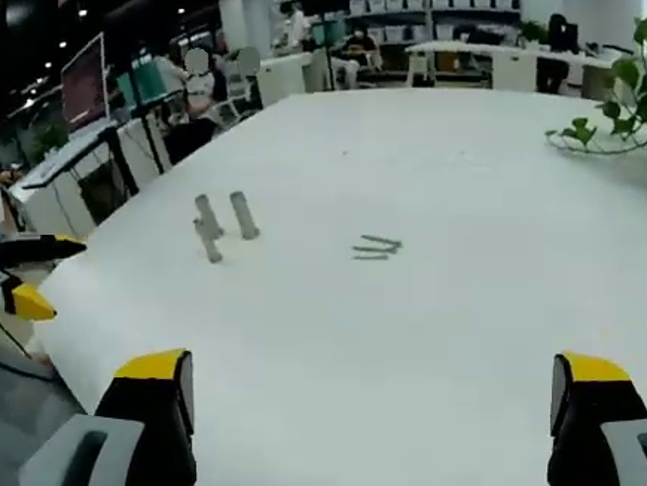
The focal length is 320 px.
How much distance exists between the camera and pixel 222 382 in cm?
25.2

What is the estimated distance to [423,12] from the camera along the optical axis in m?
3.54

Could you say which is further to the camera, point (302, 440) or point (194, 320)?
point (194, 320)

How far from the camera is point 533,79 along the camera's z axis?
6.569 ft

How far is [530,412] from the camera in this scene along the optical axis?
0.18m

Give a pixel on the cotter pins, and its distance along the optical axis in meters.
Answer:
(378, 247), 0.374 meters

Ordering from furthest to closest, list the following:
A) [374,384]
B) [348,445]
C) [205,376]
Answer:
1. [205,376]
2. [374,384]
3. [348,445]

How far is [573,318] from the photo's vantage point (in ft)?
0.77

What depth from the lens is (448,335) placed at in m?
0.26

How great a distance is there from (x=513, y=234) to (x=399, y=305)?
0.625ft

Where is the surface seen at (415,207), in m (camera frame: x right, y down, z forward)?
(0.131, -0.050, 0.434)

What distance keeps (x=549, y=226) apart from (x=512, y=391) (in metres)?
0.26

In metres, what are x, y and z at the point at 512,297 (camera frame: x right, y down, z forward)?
(0.188, 0.059, 0.275)

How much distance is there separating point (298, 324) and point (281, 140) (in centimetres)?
57.9

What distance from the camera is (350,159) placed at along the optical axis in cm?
60.3

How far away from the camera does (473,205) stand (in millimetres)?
418

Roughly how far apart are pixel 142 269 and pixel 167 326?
13.7 centimetres

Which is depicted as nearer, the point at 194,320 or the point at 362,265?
the point at 194,320
